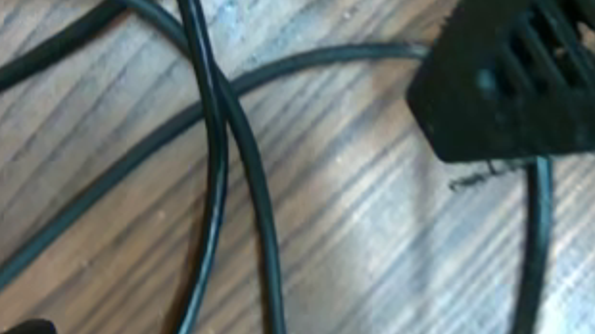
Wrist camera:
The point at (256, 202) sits 6.4 inches from the camera.
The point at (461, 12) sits 3.7 inches from the camera.
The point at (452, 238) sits 6.6 inches from the camera.
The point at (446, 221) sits 6.6 inches from the camera.
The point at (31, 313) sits 6.3 inches from the camera.
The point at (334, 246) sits 6.5 inches from the camera.
